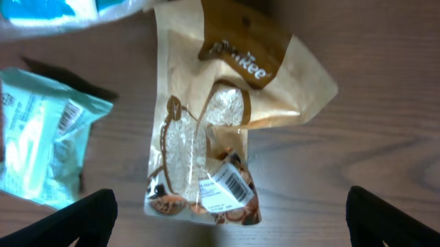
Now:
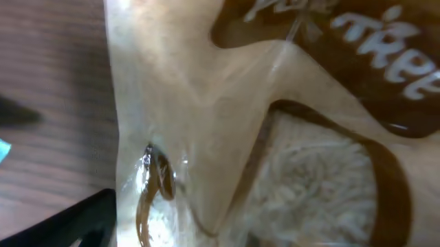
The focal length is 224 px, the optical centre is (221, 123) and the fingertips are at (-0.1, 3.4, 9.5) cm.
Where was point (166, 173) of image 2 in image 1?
[178, 108]
